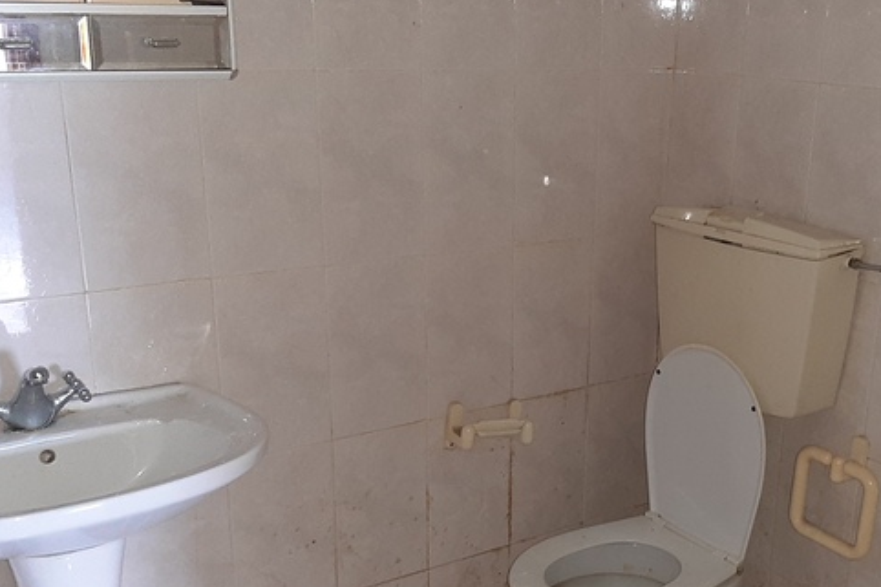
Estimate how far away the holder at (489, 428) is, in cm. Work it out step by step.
Edge pixels: (444, 431), (533, 426)
True size ≈ 18.2 cm
Size in the image = sqrt((533 - 444)^2 + (431 - 426)^2) = 89 px
Focal length ≈ 1140 px
Distance from the camera = focal length * true size / size in the image = 1140 * 18.2 / 89 = 233.1 cm
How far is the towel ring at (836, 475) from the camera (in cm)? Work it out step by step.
Edge pixels: (859, 437), (859, 560)
True size ≈ 23.4 cm
Size in the image = 560 - 437 = 123 px
Distance from the camera = focal length * true size / size in the image = 1140 * 23.4 / 123 = 216.9 cm
